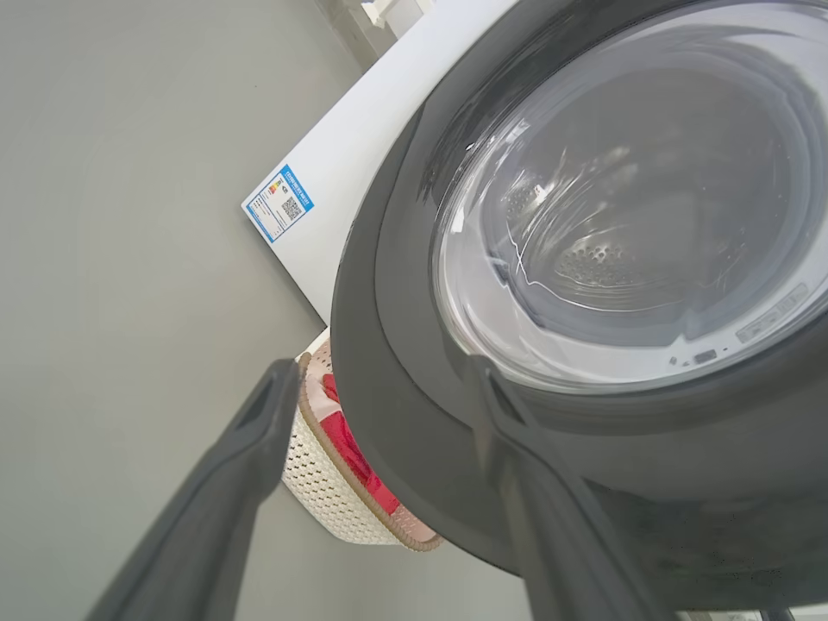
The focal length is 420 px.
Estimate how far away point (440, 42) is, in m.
0.46
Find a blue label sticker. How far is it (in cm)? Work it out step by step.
Pixel: (279, 205)
Edge pixels: (264, 186), (295, 222)
Span in pixels = sqrt((295 - 264)**2 + (222 - 186)**2) = 48 px
Physical span ~ 7.2 cm
Depth = focal length * physical span / span in pixels = 420 * 7.2 / 48 = 63.0 cm
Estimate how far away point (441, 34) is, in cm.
45.9
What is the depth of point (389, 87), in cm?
49.7
